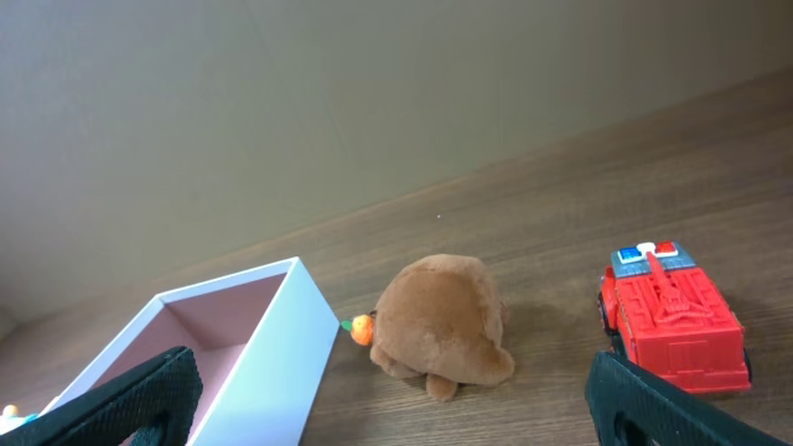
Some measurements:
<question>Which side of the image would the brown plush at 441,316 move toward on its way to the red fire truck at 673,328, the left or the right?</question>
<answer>Right</answer>
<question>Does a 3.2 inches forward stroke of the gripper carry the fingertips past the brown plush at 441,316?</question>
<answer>Nope</answer>
